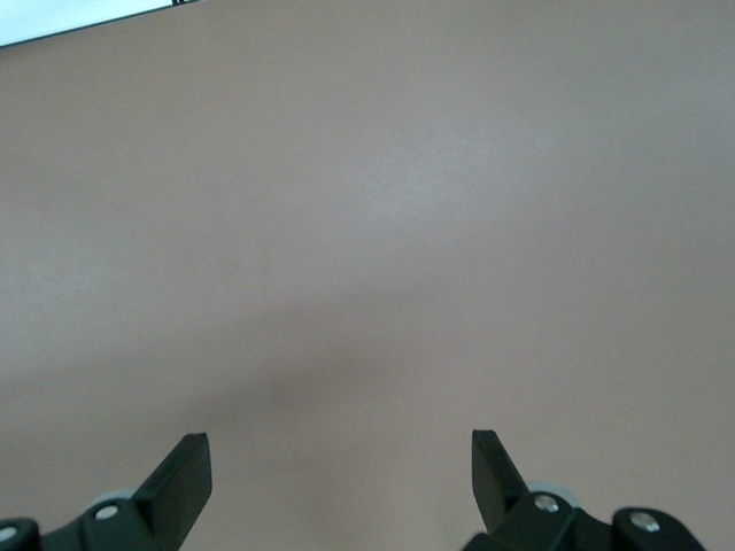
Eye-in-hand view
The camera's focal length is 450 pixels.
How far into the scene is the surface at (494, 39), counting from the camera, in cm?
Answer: 58.9 cm
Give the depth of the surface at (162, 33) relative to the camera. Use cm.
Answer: 59.2 cm
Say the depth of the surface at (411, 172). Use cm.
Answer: 60.9 cm
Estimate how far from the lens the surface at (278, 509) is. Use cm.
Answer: 66.3 cm
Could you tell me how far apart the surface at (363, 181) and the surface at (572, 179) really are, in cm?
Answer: 28.7 cm
